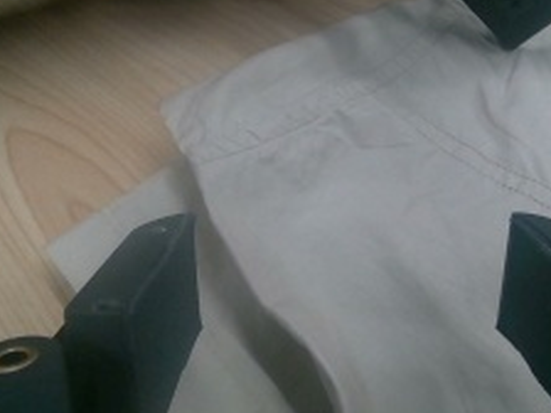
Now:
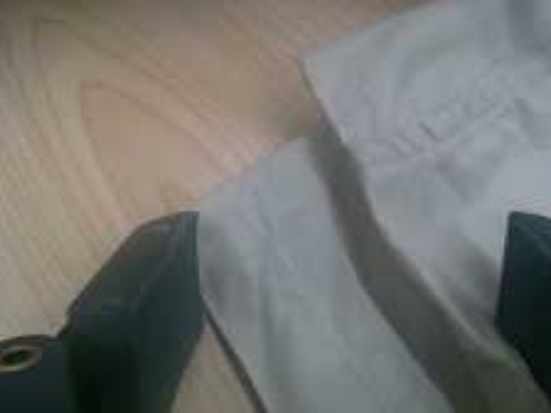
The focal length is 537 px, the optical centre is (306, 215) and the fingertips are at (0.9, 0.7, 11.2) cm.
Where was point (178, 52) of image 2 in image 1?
[86, 101]
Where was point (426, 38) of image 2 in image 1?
[254, 73]
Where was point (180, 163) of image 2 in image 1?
[84, 184]
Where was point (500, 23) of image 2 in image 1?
[326, 58]
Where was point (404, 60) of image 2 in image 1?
[235, 90]
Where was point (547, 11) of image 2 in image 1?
[368, 45]
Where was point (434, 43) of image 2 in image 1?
[263, 76]
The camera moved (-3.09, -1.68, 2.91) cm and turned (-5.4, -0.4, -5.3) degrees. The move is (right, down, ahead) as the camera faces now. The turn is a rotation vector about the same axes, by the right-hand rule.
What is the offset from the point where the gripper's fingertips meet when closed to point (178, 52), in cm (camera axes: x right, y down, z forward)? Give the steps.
In image 1: (86, 101)
Lens distortion: small
Without the rotation = (86, 101) rotated by (5.4, 0.4, 5.3) degrees = (99, 27)
Parallax in x = 99 − 178 = -79 px
Pixels from centre = 99 − 306 = -207 px
Depth = (focal length × move right − pixels from centre × move ahead) / parallax = (537 × (-3.09) − (-207) × 2.91) / (-79) = (-1659.33 − (-602.37)) / (-79) = -1056.96 / (-79) = 13.4 cm
Right of the camera = (x − centre x) × depth / focal length = (178 − 306) × 13.4 / 537 = -3.2 cm
Down from the camera = (y − centre y) × depth / focal length = (52 − 215) × 13.4 / 537 = -4.1 cm
From the fingertips = (right, down, depth) − fingertips = (-3.2, -4.1, 13.4) − (0.9, 0.7, 11.2) = (-4.1, -4.8, 2.2) cm
Would the fingertips close on that exact spot? no
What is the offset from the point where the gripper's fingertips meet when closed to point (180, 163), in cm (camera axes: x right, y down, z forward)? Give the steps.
In image 1: (84, 184)
Lens distortion: small
Without the rotation = (84, 184) rotated by (5.4, 0.4, 5.3) degrees = (92, 113)
Parallax in x = 92 − 180 = -88 px
Pixels from centre = 92 − 306 = -214 px
Depth = (focal length × move right − pixels from centre × move ahead) / parallax = (537 × (-3.09) − (-214) × 2.91) / (-88) = (-1659.33 − (-622.74)) / (-88) = -1036.59 / (-88) = 11.8 cm
Right of the camera = (x − centre x) × depth / focal length = (180 − 306) × 11.8 / 537 = -2.8 cm
Down from the camera = (y − centre y) × depth / focal length = (163 − 215) × 11.8 / 537 = -1.1 cm
From the fingertips = (right, down, depth) − fingertips = (-2.8, -1.1, 11.8) − (0.9, 0.7, 11.2) = (-3.7, -1.8, 0.6) cm
Would the fingertips close on that exact spot? maybe
